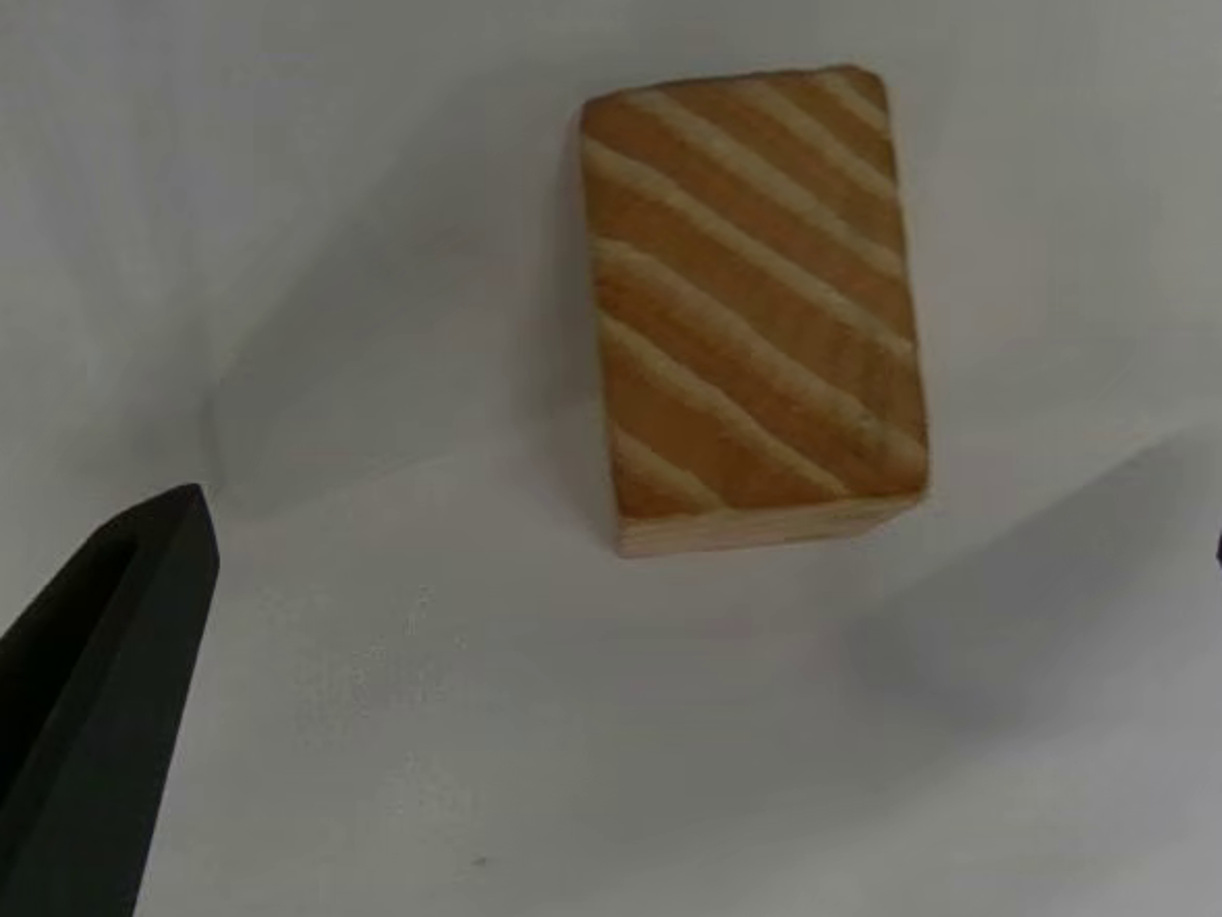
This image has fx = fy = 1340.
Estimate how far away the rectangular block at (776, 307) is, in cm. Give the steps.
Physical size ≈ 2.4 cm
Endpoints: (596, 326), (912, 294)
Size in the image = √((912 - 596)² + (326 - 294)²) = 318 px
Distance = focal length × physical size / size in the image = 1340 × 2.4 / 318 = 10.1 cm
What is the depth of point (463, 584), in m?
0.137
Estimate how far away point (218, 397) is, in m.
0.121
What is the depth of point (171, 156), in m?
0.106
